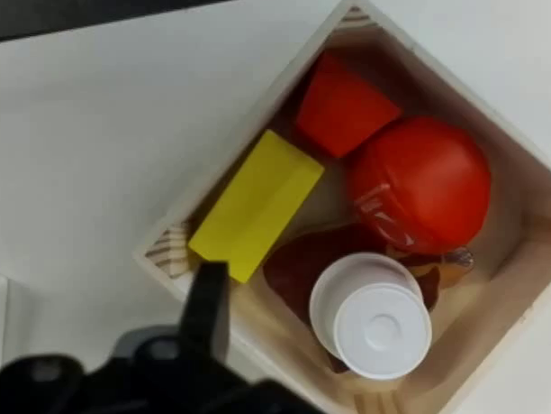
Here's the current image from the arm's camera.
1. Based on this photo, what's the distance between the white plastic coffee pod at (x=383, y=325) and the yellow rectangular block at (x=260, y=200)? (Unit: metres) Leave out the unit.
0.072
2. How much distance separates the camera from the yellow rectangular block at (x=260, y=200)? (Unit: metres) Leave out the unit.
0.275
3. Of the white plastic coffee pod at (x=383, y=325) and the surface at (x=271, y=69), which has the smaller depth?
white plastic coffee pod at (x=383, y=325)
4. distance from camera to the surface at (x=483, y=19)? (Unit: metres) Leave out the unit.
0.304
5. Find the distance between the surface at (x=331, y=29) and the camera. (Unit: metres) Leave out the unit.
0.250
6. Give me the difference in range between the surface at (x=519, y=73) and the surface at (x=413, y=226), the first being farther. (Unit: metres) Leave out the unit.
0.046
7. Work out how far the surface at (x=550, y=280) is from the camera's viewpoint. (Unit: metres) Leave out the unit.
0.250
